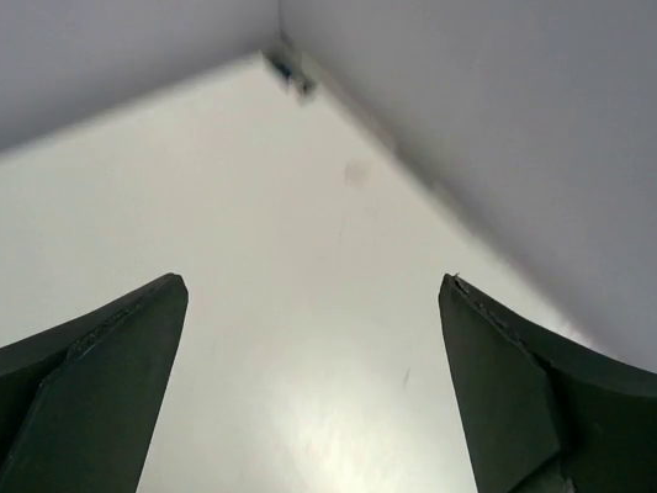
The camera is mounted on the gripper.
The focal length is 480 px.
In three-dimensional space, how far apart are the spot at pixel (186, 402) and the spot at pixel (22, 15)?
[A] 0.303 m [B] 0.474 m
B

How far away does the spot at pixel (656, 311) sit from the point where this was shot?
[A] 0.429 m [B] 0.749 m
A

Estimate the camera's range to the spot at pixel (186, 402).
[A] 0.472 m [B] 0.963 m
A

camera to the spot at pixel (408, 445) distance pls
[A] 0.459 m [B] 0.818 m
A

